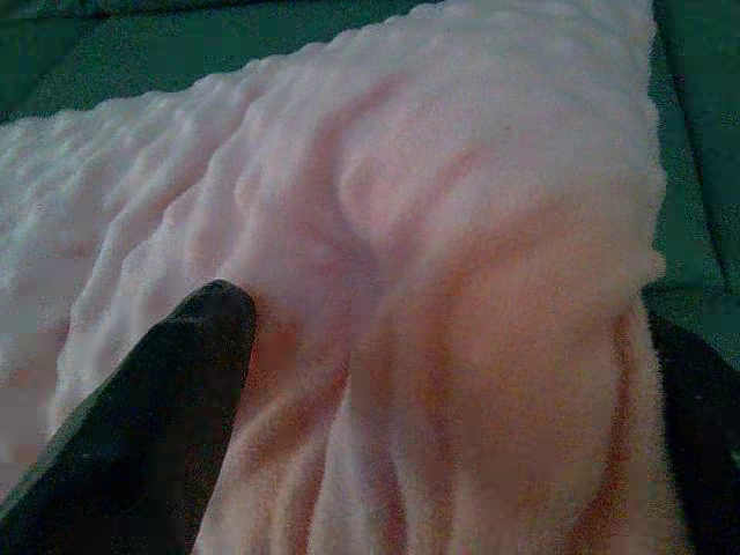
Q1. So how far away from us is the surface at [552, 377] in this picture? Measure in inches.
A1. 2.7in

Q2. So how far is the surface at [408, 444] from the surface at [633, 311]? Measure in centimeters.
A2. 4.2cm

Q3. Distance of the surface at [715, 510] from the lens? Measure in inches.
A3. 2.4in

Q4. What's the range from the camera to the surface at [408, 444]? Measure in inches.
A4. 3.2in

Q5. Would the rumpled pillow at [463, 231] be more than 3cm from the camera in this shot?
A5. Yes

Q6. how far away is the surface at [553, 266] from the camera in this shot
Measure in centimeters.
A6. 7.2cm

